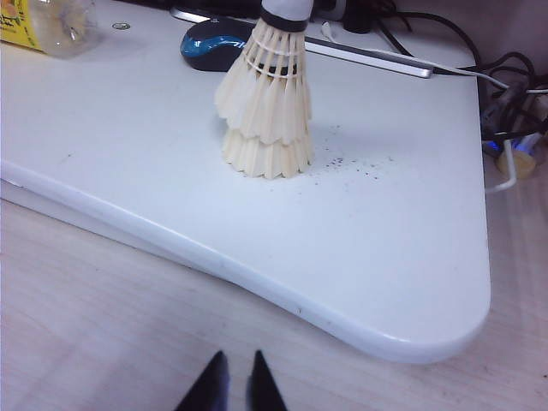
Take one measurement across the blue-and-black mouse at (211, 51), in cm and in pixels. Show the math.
Physical size ≈ 5.0 cm
Opposite edges: (205, 70), (222, 18)
Size in pixels = √((222 − 205)² + (70 − 18)²) = 55 px
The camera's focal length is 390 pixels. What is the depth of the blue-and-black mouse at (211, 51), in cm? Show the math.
Depth = focal length × physical size / size in pixels = 390 × 5.0 / 55 = 35.5 cm
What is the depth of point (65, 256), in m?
0.259
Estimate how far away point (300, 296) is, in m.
0.185
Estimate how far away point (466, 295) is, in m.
0.193
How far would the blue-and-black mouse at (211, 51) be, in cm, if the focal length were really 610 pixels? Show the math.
Depth = focal length × physical size / size in pixels = 610 × 5.0 / 55 = 55.5 cm
